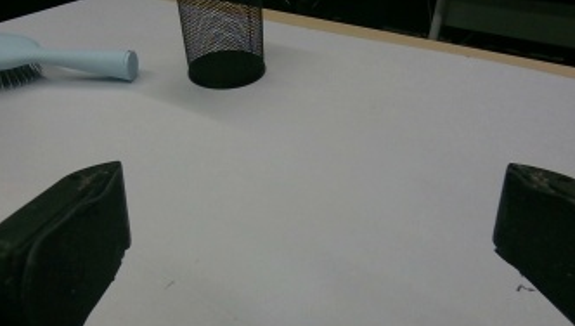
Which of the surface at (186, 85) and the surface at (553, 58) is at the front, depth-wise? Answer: The surface at (186, 85).
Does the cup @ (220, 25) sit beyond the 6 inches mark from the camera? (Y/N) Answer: Y.
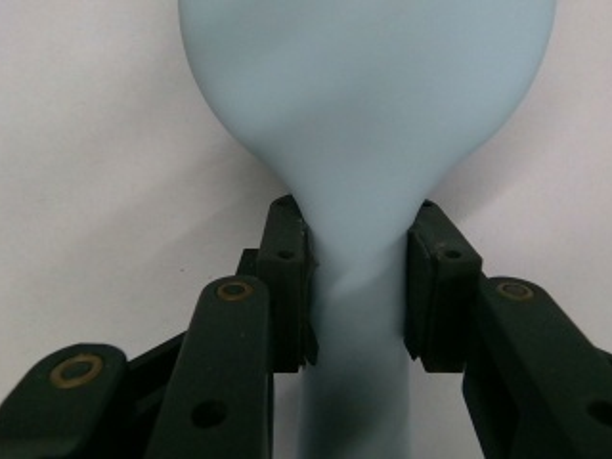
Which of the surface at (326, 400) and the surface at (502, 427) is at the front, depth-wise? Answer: The surface at (502, 427).
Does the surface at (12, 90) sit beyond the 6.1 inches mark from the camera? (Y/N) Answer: N.
